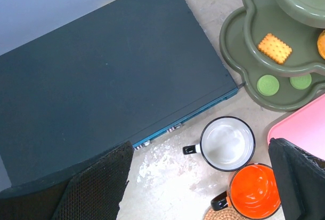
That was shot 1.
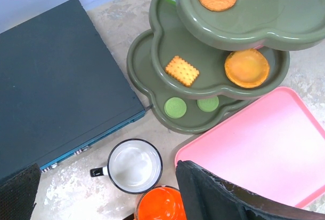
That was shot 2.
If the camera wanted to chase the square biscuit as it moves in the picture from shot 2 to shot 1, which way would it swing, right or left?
right
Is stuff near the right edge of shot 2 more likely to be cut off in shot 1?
yes
